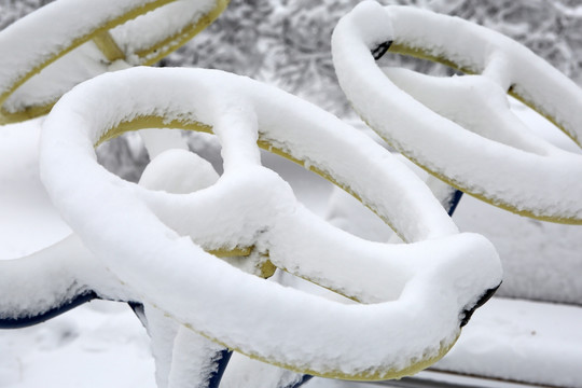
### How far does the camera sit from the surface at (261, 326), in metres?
Roughly 0.757 metres.

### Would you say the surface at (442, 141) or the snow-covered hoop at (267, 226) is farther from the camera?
The surface at (442, 141).

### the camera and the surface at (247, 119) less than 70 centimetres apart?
No.

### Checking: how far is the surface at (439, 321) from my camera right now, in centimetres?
Roughly 81.3 centimetres.

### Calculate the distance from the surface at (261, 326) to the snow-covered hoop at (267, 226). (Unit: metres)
Roughly 0.176 metres.

